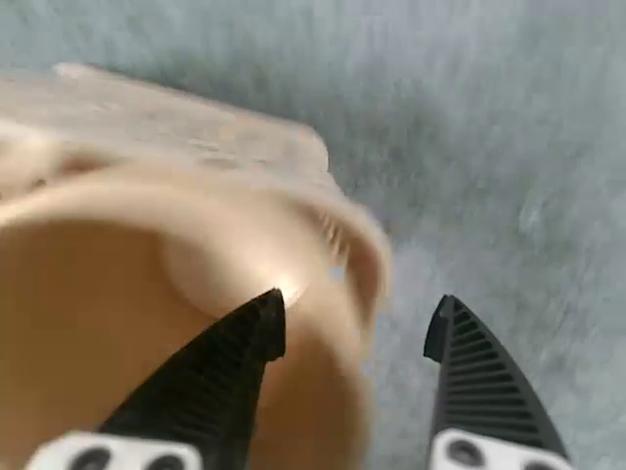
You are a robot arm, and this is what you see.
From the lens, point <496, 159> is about 266 millimeters away.
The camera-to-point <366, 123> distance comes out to 257 millimeters.
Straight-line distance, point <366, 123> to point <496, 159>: 81 millimeters.
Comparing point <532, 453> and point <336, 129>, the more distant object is point <336, 129>.
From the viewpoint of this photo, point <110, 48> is 246 millimeters away.
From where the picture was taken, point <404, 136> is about 260 millimeters away.
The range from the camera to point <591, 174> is 272 millimeters.
